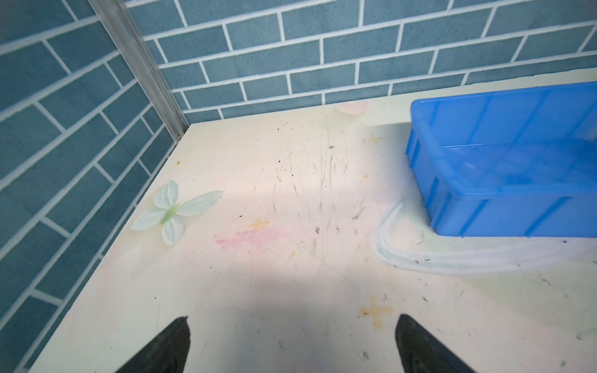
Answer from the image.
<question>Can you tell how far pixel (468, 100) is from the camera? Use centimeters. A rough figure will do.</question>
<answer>22 centimeters</answer>
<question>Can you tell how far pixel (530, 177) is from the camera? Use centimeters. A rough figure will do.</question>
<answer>21 centimeters</answer>
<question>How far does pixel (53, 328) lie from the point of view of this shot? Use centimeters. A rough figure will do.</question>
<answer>23 centimeters</answer>
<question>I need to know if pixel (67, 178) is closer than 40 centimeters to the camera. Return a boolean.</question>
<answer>True</answer>
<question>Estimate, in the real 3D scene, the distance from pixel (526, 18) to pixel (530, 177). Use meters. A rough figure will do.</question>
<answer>0.26 meters</answer>
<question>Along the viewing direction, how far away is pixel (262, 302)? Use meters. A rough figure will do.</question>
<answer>0.18 meters</answer>
